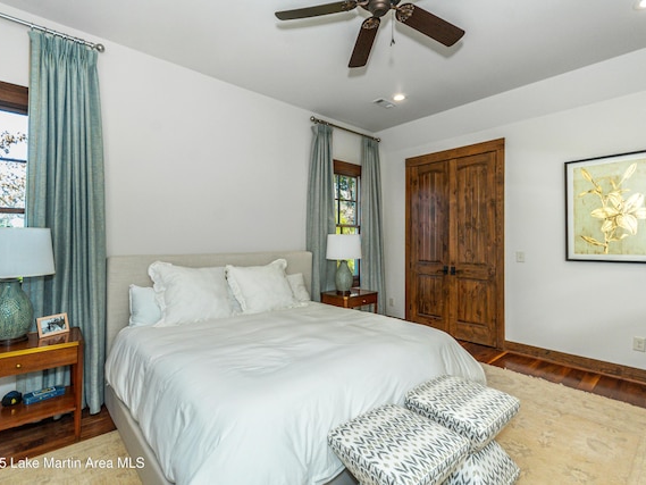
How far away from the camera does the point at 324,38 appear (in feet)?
8.53

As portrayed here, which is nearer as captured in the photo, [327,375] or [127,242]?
[327,375]

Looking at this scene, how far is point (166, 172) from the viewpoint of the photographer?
3.00m

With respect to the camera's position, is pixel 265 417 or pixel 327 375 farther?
pixel 327 375

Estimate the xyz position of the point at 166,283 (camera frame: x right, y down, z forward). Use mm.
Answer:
(-1193, 312, 2529)

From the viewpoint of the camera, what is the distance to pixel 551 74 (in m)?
3.14

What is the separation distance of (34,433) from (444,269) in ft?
13.8

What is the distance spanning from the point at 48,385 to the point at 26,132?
1840mm

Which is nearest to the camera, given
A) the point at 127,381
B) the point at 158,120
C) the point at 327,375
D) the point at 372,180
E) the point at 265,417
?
the point at 265,417

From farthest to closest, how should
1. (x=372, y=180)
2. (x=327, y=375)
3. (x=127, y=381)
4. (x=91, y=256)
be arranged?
(x=372, y=180) → (x=91, y=256) → (x=127, y=381) → (x=327, y=375)

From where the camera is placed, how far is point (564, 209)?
335 centimetres

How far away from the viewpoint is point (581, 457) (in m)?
1.85

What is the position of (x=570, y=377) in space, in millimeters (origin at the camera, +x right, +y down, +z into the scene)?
(2291, 1250, 3006)

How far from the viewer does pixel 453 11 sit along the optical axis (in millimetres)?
2304

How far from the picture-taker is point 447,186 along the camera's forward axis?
14.0 feet

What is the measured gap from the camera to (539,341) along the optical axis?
11.6 feet

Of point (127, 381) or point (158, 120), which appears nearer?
point (127, 381)

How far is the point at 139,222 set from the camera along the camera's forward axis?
285 cm

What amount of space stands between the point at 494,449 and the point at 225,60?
136 inches

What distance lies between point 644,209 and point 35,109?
491 cm

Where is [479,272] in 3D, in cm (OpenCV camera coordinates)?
(192, 36, 400)

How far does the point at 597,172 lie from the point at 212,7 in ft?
12.0

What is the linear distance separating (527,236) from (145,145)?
3.96 metres
